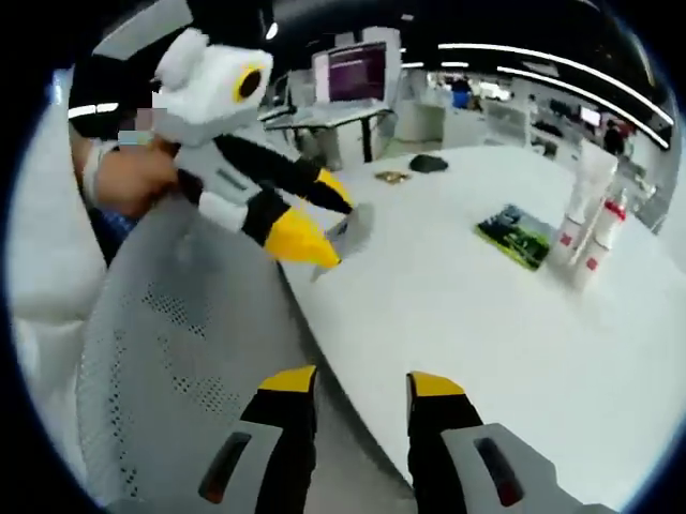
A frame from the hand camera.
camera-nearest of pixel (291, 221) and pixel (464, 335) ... pixel (291, 221)
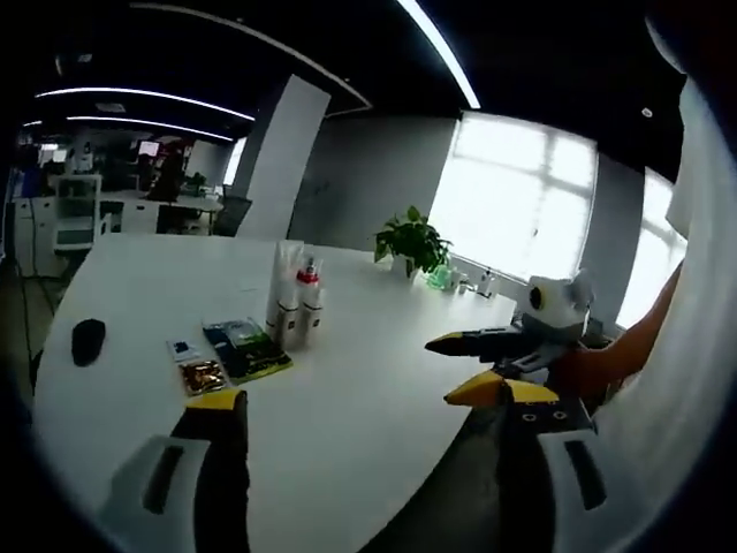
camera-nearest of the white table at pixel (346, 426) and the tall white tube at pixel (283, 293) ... the white table
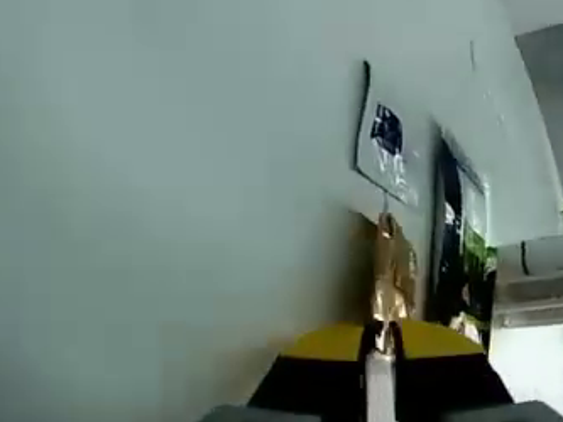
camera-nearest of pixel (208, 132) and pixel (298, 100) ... pixel (208, 132)
